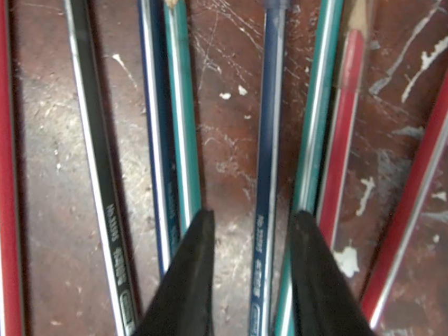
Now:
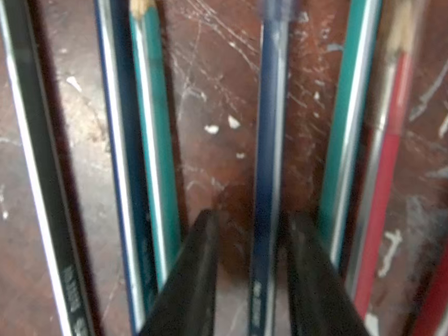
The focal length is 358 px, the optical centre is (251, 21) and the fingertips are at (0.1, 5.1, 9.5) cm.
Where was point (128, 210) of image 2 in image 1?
[159, 161]
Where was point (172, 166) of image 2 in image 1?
[194, 126]
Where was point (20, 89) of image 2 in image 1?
[79, 62]
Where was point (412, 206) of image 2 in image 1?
[382, 158]
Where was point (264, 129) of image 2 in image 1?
[266, 96]
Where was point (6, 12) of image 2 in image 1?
[70, 2]
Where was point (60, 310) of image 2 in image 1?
[103, 241]
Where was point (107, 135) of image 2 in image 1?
[144, 100]
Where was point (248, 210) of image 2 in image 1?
[253, 161]
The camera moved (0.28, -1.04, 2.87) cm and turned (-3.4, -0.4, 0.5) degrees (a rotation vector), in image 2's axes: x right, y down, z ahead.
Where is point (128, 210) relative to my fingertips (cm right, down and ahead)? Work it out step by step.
Match in image 1: (159, 161)
Lens distortion: small
Without the rotation = (159, 161) rotated by (3.4, 0.4, -0.5) degrees = (165, 138)
Shift in y = 138 - 210 = -72 px
Pixels from centre = 138 - 21 = 117 px
Depth = (focal length * move down - pixels from centre * move ahead) / shift = (358 * (-1.04) - 117 * 2.87) / (-72) = (-372.32 - 335.79) / (-72) = -708.11 / (-72) = 9.8 cm
Right of the camera ≈ -3.4 cm
Down from the camera ≈ 4.8 cm
From the fingertips = (right, down, depth) - fingertips = (-3.4, 4.8, 9.8) - (0.1, 5.1, 9.5) = (-3.5, -0.3, 0.3) cm
Would the fingertips close on that exact spot? maybe
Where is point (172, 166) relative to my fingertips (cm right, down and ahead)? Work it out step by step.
Match in image 1: (194, 126)
Lens distortion: small
Without the rotation = (194, 126) rotated by (3.4, 0.4, -0.5) degrees = (198, 104)
Shift in y = 104 - 166 = -62 px
Pixels from centre = 104 - 21 = 83 px
Depth = (focal length * move down - pixels from centre * move ahead) / shift = (358 * (-1.04) - 83 * 2.87) / (-62) = (-372.32 - 238.21) / (-62) = -610.53 / (-62) = 9.8 cm
Right of the camera ≈ -2.2 cm
Down from the camera ≈ 3.7 cm
From the fingertips = (right, down, depth) - fingertips = (-2.2, 3.7, 9.8) - (0.1, 5.1, 9.5) = (-2.3, -1.4, 0.3) cm
Would the fingertips close on that exact spot? maybe
